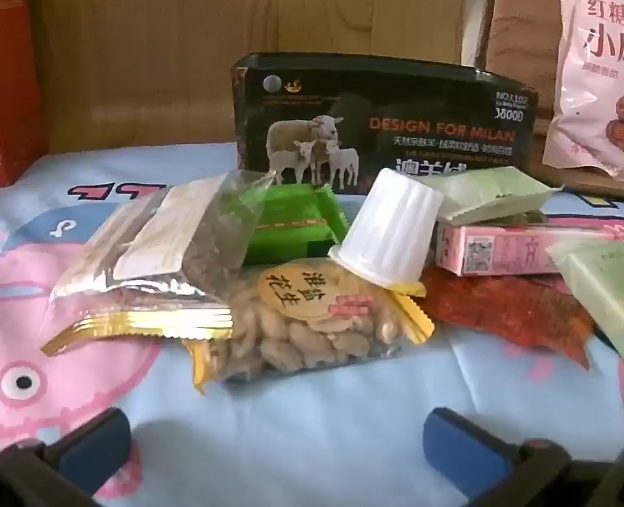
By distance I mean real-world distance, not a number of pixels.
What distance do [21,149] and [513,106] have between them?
0.40 meters

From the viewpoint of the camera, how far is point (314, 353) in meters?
0.16

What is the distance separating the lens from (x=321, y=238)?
223 mm

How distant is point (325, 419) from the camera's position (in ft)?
0.49

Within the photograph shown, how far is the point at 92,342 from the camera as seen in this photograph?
0.17 metres

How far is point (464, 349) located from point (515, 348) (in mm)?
24

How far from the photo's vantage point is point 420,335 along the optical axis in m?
0.17

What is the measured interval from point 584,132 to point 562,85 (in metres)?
0.05

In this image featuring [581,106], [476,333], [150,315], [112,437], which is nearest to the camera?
[112,437]

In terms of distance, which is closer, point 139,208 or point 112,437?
point 112,437

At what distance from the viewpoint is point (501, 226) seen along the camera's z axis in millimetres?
205

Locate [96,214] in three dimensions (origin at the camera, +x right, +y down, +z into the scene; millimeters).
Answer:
(-136, -28, 275)

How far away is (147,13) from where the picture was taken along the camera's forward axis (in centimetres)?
37.6

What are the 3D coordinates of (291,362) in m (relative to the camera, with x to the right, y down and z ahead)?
(-0.007, 0.038, 0.160)

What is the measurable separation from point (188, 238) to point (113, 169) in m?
0.22

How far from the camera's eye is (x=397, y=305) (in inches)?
7.17

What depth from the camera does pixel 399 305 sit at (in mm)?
183

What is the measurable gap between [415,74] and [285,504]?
25.0 centimetres

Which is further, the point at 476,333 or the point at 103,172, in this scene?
the point at 103,172

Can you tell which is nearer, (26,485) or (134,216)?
(26,485)

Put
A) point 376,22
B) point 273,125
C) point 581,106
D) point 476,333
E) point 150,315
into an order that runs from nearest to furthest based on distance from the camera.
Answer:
point 150,315 < point 476,333 < point 273,125 < point 581,106 < point 376,22

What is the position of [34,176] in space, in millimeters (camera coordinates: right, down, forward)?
(-233, -72, 345)

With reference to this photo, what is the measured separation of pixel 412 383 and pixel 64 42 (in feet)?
1.42
